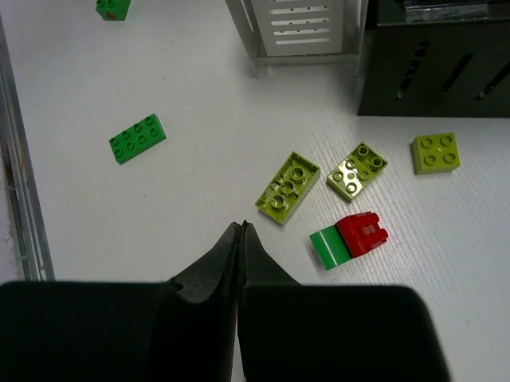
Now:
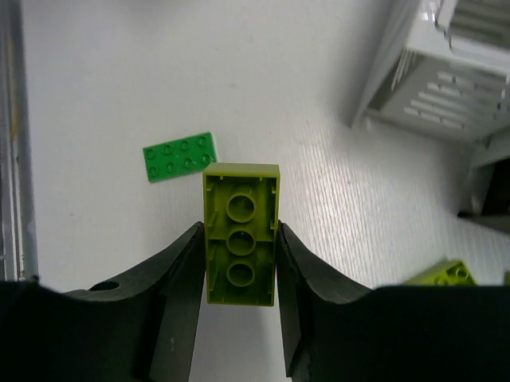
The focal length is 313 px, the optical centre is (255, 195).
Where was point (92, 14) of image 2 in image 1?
[61, 64]
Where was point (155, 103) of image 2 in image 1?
[114, 109]
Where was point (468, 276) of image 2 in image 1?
[368, 151]
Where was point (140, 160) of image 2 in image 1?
[109, 149]
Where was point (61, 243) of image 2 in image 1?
[64, 230]
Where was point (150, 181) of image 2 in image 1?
[118, 162]
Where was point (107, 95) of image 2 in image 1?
[79, 115]
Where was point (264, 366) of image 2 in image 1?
hidden
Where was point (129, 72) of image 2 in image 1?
[92, 93]
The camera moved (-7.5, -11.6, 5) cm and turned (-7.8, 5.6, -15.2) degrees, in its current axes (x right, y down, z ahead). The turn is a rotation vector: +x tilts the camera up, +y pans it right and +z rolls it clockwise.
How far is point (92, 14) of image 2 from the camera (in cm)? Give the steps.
Match in image 1: (61, 64)
Lens distortion: small
With the camera's turn undone = (61, 64) rotated by (7.8, -5.6, 15.2) degrees = (52, -60)
Disparity in y = -60 − 14 = -74 px
Pixels from centre = -60 − 195 = -255 px
Depth = (focal length × move down − pixels from centre × move ahead) ÷ disparity = (313 × (-11.6) − (-255) × 5) ÷ (-74) = (-3630.8 − (-1275)) ÷ (-74) = -2355.8 ÷ (-74) = 31.8 cm
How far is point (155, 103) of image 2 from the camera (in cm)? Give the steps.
Match in image 1: (114, 109)
Lens distortion: small
With the camera's turn undone = (114, 109) rotated by (7.8, -5.6, 15.2) degrees = (103, 13)
Disparity in y = 13 − 103 = -90 px
Pixels from centre = 13 − 195 = -182 px
Depth = (focal length × move down − pixels from centre × move ahead) ÷ disparity = (313 × (-11.6) − (-182) × 5) ÷ (-90) = (-3630.8 − (-910)) ÷ (-90) = -2720.8 ÷ (-90) = 30.2 cm
